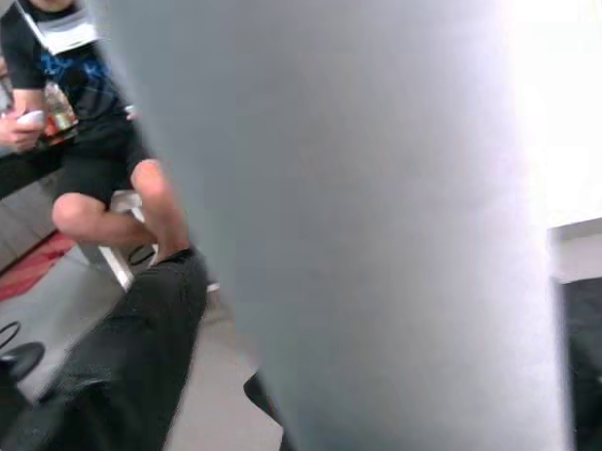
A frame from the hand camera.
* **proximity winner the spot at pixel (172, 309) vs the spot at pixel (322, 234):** the spot at pixel (322, 234)
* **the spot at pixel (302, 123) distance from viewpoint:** 4.1 cm
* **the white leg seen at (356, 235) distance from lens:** 4.1 cm
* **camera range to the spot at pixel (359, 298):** 4.6 cm
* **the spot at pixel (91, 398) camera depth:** 5.7 cm
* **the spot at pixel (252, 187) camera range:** 4.4 cm
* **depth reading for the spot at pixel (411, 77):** 4.0 cm
